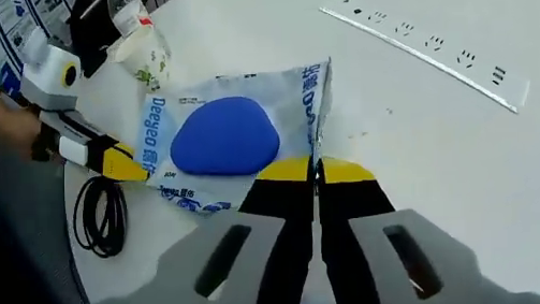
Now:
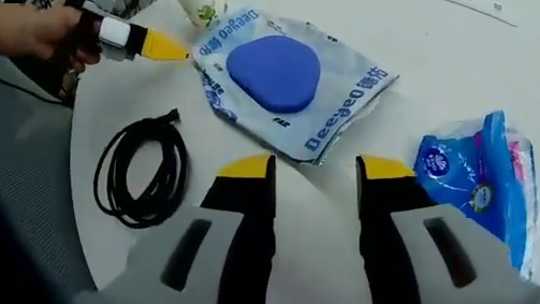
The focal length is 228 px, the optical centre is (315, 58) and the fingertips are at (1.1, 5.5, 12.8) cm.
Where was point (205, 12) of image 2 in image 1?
[141, 75]
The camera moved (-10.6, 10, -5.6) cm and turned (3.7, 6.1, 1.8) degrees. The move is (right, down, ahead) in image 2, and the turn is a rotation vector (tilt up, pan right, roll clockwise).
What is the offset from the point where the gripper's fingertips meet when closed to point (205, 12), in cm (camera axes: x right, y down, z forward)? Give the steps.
Same point in image 1: (141, 75)
Lens distortion: too large to triangulate
Estimated depth ≈ 26.0 cm
Right of the camera ≈ -13.9 cm
Down from the camera ≈ -5.9 cm
Offset = (right, down, depth) - fingertips = (-13.9, -5.9, 26.0) - (1.1, 5.5, 12.8) = (-15.0, -11.4, 13.2) cm
Between the fingers? no
